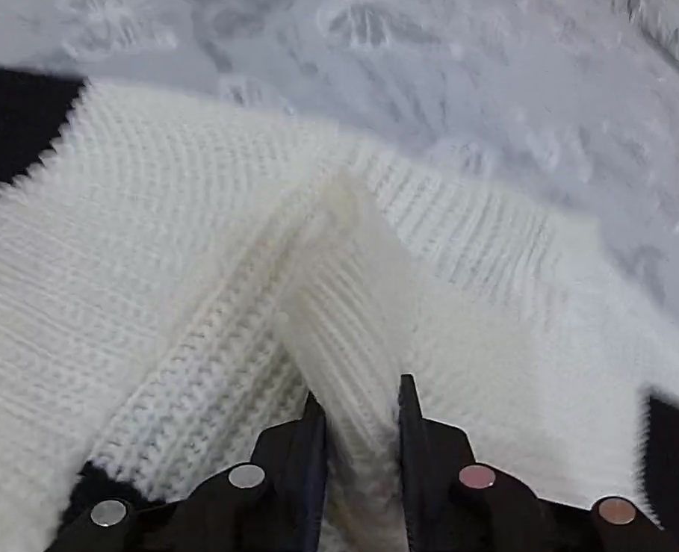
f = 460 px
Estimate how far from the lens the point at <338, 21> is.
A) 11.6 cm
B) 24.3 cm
B
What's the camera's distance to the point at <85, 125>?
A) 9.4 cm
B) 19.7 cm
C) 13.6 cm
C
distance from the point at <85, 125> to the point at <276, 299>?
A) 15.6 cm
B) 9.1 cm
B
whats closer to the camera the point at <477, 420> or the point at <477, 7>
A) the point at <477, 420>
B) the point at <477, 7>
A
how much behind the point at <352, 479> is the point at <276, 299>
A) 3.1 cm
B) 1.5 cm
A
